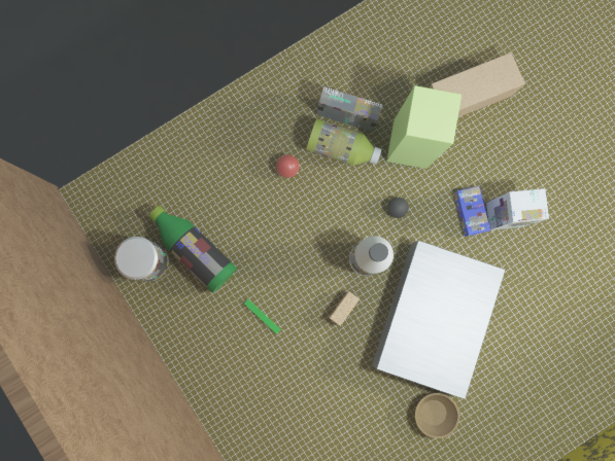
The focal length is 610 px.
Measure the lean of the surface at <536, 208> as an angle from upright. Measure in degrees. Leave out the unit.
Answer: 90
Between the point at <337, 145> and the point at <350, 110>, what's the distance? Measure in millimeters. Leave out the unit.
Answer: 66
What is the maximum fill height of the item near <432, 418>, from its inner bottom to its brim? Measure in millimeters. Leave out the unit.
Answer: 27
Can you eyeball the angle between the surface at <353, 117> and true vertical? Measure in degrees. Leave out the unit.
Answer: 1
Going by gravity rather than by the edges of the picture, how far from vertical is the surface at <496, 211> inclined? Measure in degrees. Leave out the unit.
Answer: 0
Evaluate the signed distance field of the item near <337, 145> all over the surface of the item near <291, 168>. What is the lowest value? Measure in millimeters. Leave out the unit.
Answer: 25
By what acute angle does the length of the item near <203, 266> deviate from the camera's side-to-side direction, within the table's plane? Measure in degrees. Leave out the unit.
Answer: 44
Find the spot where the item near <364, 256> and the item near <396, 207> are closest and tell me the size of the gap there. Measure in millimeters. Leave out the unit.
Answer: 60
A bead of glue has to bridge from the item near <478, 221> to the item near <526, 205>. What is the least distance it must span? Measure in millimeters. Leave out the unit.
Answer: 7
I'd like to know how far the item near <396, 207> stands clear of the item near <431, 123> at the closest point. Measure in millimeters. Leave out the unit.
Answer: 68
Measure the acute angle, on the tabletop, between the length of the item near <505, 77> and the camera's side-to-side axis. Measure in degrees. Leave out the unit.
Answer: 22
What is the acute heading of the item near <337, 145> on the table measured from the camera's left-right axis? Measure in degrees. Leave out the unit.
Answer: 19
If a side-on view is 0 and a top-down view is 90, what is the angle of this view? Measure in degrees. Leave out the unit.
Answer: 83
